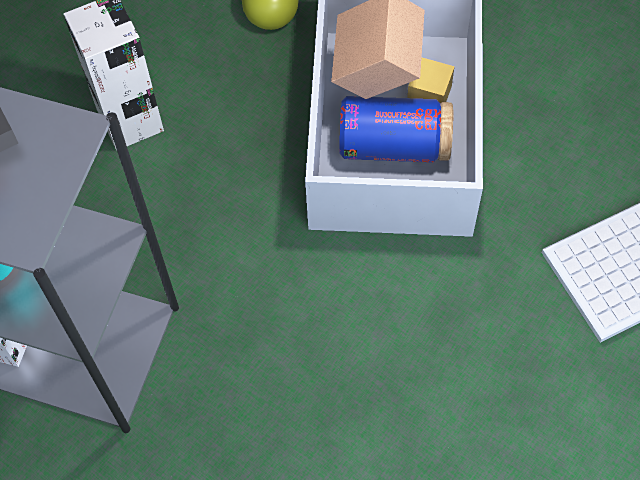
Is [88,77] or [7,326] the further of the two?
[88,77]

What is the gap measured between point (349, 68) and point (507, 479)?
0.502 metres

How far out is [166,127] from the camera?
4.971 ft

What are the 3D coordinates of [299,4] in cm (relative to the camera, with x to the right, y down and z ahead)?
(-2.8, -31.8, 159.7)

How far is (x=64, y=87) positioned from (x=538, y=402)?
726 millimetres

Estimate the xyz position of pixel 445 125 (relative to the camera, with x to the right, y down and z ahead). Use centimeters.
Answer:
(15.1, -13.8, 142.0)

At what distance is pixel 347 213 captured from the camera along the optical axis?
4.599ft

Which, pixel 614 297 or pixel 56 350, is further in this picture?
pixel 614 297

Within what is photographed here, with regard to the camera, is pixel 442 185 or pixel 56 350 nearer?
pixel 56 350

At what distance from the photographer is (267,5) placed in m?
1.524

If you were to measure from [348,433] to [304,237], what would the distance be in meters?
0.252

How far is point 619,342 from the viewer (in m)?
1.372

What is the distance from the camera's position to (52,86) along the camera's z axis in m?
1.547

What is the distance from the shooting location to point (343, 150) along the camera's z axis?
1438 millimetres

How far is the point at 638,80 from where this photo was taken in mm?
1532

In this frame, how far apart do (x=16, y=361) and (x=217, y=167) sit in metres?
0.344

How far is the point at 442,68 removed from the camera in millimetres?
1487
